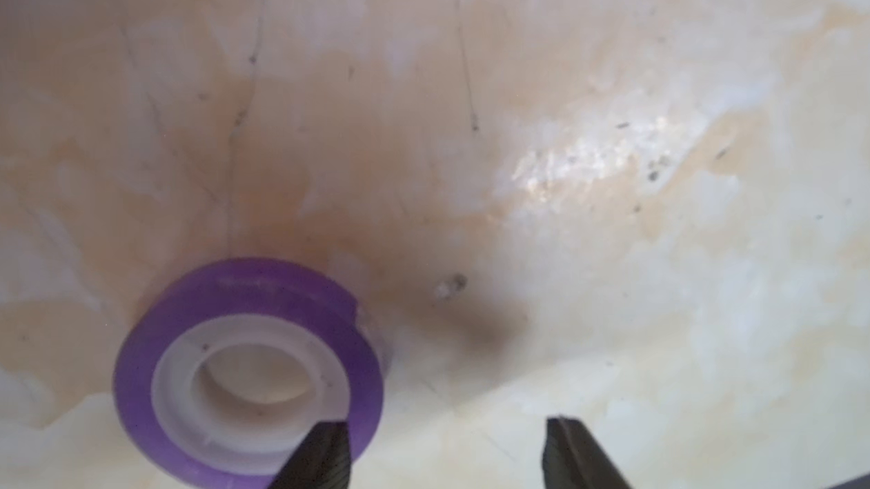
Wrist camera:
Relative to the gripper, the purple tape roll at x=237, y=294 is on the left.
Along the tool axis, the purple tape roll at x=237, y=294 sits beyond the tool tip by 0.4 in.
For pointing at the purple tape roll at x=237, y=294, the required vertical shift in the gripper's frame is up.
